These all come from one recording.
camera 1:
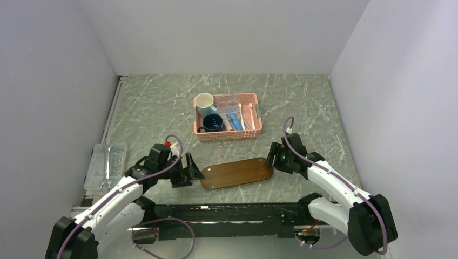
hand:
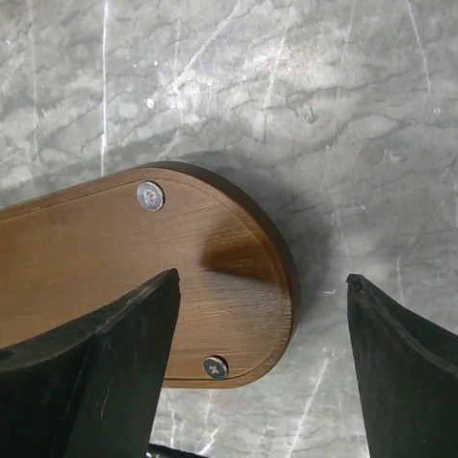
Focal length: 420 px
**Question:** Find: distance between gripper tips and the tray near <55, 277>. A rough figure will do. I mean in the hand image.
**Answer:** 4 in

